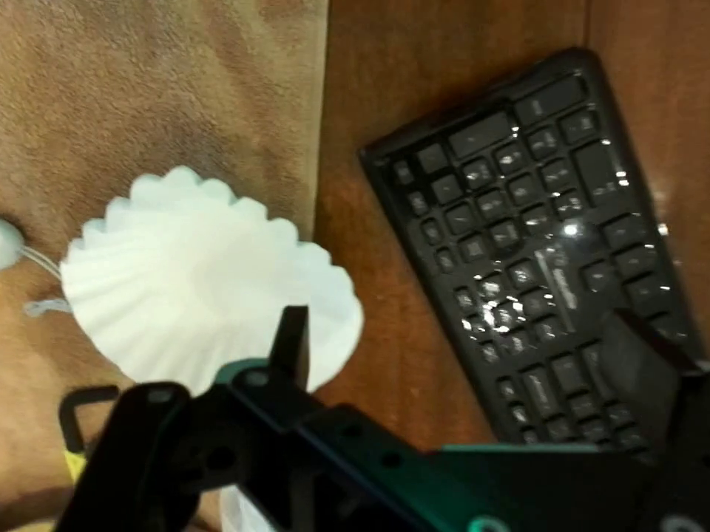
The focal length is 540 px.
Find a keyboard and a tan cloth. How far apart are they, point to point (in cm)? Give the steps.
Keyboard: at (505, 178), depth ≈ 30.2 cm
Tan cloth: at (45, 98), depth ≈ 33.5 cm
Difference in the image plane ≈ 28.0 cm
Depth difference = 33.5 − 30.2 = 3.3 cm
Straight-line distance = √(difference in the image plane² + depth difference²) = √(28.0² + 3.3²) = 28.2 cm
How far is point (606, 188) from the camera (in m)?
0.299
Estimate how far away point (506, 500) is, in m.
0.083
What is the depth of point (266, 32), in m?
0.305
